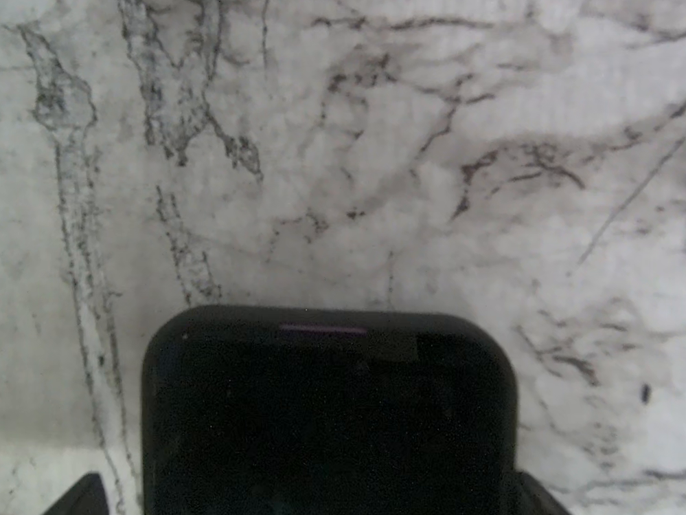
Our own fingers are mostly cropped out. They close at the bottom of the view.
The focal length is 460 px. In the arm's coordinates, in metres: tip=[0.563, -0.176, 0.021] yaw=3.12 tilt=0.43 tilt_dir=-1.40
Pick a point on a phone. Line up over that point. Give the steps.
Phone: at (332, 426)
Where the gripper would land: (293, 503)
Error right in the picture ~ 0.008 m
Error up in the picture ~ 0.016 m
Picture right, in the arm's axes = (cos(yaw), sin(yaw)) = (cos(3.12), sin(3.12)) = (-1.000, 0.022)
Picture up, in the arm's axes = (-sin(yaw), cos(yaw)) = (-0.022, -1.000)
Move = error right * picture right + error up * picture up = 0.008 * (-1.000, 0.022) + 0.016 * (-0.022, -1.000) = (-0.008, -0.016) m
Goal = tip + move = (0.563, -0.176) + (-0.008, -0.016) = (0.555, -0.192) m
Distance to move = sqrt((-0.008)**2 + (-0.016)**2) = 0.018 m
Lined up before moving (within 0.02 m)? 0.018 < 0.02, so yes
